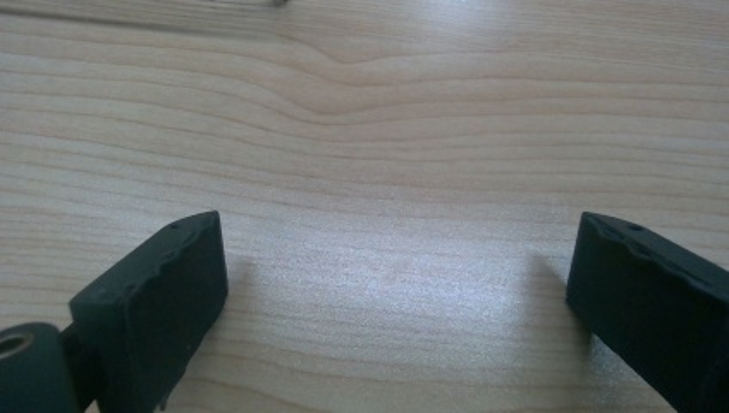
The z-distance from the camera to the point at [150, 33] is 14.7 centimetres.
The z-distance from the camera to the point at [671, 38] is 14.5 centimetres.
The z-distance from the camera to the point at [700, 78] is 13.6 centimetres.
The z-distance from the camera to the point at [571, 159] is 12.0 centimetres.
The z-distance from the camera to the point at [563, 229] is 10.9 centimetres.
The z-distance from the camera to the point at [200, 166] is 12.0 centimetres.
